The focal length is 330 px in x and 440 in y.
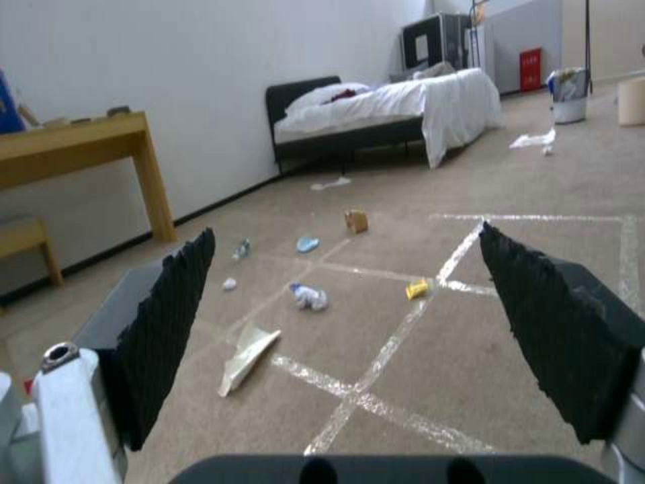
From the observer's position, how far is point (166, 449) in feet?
2.737

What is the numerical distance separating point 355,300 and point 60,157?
2429 mm

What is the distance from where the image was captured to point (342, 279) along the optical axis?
1.415 metres

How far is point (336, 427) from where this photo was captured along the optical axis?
0.771 meters

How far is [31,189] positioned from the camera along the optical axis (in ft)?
7.785

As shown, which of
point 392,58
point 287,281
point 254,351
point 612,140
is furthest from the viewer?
point 392,58

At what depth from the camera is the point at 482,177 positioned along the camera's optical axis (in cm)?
219.9

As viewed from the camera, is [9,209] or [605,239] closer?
[605,239]

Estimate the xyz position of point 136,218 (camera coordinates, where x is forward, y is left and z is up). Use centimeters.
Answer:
(288.2, 166.2, 15.4)

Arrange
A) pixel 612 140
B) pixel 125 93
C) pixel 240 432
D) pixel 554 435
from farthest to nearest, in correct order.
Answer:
pixel 125 93, pixel 612 140, pixel 240 432, pixel 554 435

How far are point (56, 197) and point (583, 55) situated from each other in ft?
23.835

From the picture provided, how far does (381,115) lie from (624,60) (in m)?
4.535

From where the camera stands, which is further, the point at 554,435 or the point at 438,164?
the point at 438,164

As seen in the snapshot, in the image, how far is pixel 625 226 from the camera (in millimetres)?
1236

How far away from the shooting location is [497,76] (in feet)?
20.688

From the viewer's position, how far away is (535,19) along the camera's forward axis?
570.0 centimetres

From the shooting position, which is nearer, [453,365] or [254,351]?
[453,365]

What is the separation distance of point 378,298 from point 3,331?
210.6cm

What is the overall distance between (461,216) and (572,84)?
2356 mm

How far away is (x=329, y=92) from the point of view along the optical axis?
151.20 inches

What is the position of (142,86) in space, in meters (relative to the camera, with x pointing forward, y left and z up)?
(2.871, 1.598, 1.026)

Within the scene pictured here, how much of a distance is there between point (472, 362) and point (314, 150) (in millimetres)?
2983

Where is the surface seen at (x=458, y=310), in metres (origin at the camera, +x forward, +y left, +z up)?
(1.036, -0.427, -0.165)
